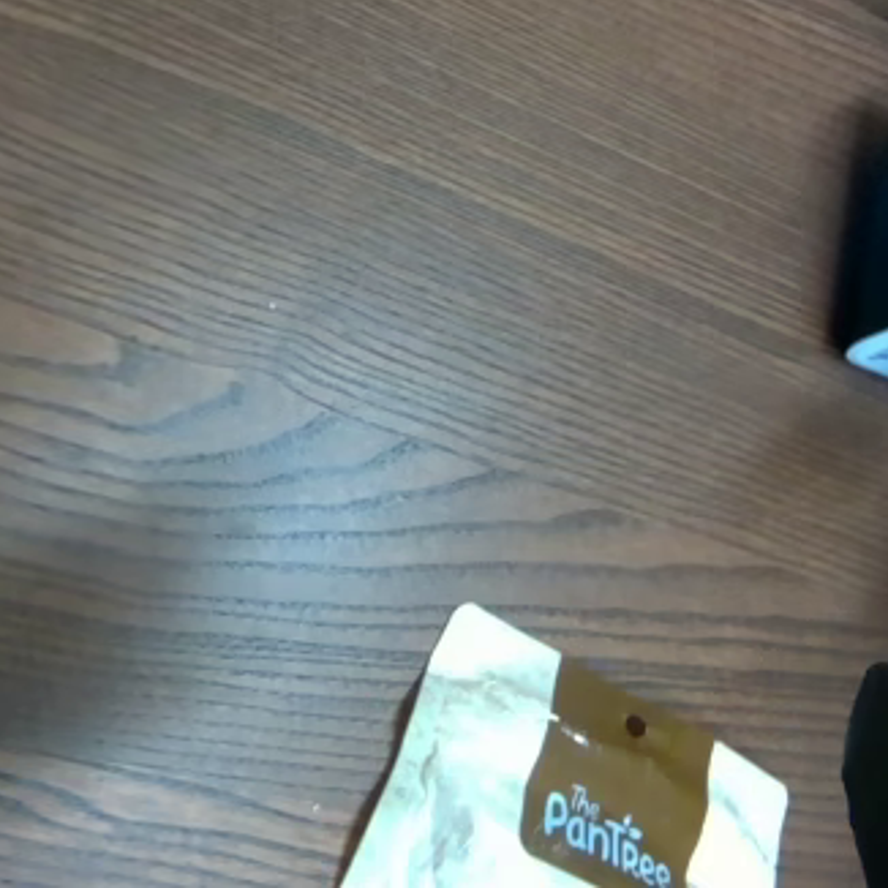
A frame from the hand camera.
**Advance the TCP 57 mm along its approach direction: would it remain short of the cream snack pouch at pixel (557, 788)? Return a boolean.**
True

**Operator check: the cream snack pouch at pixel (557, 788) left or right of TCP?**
Right.

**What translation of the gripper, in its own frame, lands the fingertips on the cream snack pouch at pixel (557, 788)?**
62 mm right, 166 mm down and 130 mm forward.

